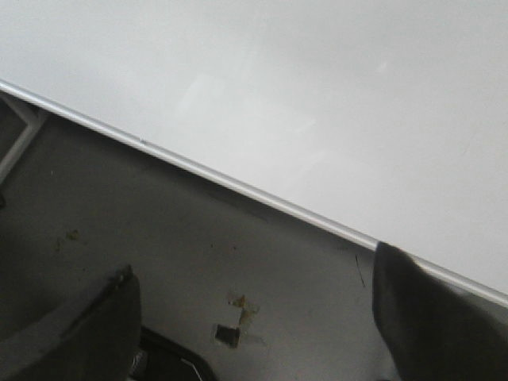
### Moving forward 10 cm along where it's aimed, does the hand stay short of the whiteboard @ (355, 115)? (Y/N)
Y

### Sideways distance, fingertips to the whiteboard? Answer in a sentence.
The left/right displacement of the whiteboard relative to the tool tip is 10 cm right.

